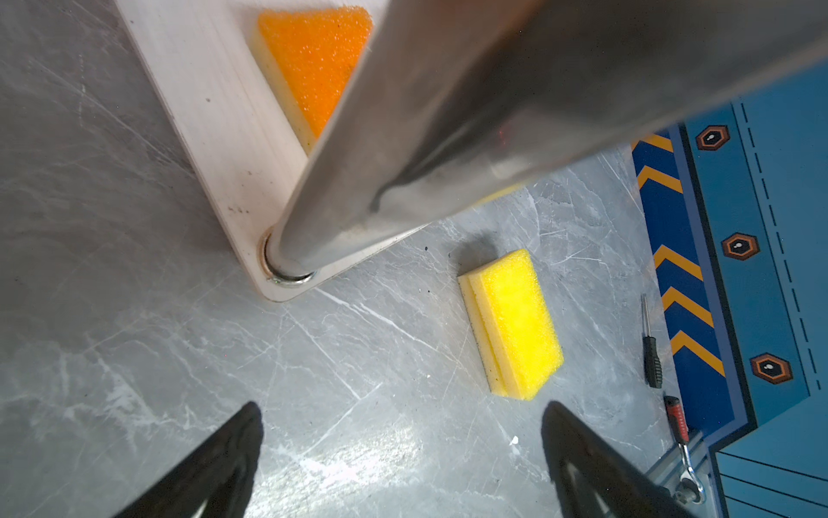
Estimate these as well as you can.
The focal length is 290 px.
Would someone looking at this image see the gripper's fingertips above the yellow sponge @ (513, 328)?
no

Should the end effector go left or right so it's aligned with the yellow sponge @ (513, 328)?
right

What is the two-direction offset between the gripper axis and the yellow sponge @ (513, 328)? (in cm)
9.9 right, 8.8 down

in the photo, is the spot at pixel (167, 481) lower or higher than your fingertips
lower

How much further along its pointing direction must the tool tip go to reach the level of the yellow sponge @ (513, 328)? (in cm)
14.6

